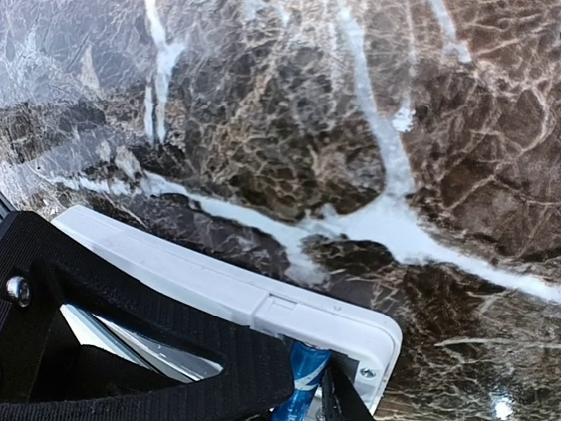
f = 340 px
depth reading for the white remote control near (221, 283) - 9.0 cm
true distance point (334, 314) to the blue battery near (297, 405) - 3.2 cm
farther target (the blue battery near (297, 405), point (387, 198)) - the blue battery near (297, 405)
point (142, 128) vs point (16, 109) farther - point (16, 109)
point (301, 326) distance from viewpoint - 7.8 cm
point (481, 167) distance to camera - 5.4 cm
